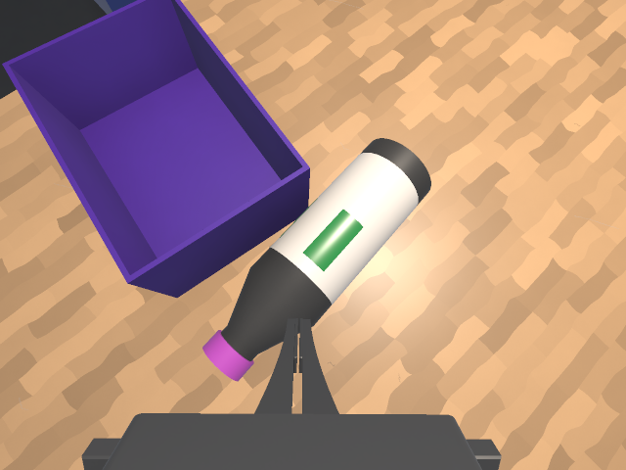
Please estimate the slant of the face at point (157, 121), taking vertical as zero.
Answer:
90°
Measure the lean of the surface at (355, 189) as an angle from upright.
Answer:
72°
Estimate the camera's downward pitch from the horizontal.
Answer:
74°
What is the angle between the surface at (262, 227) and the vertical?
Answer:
0°
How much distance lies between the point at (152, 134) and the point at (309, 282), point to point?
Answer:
7.3 inches
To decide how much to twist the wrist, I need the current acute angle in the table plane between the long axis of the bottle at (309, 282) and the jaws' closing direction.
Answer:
49°
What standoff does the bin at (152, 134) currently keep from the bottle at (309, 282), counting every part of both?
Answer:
0.2 inches
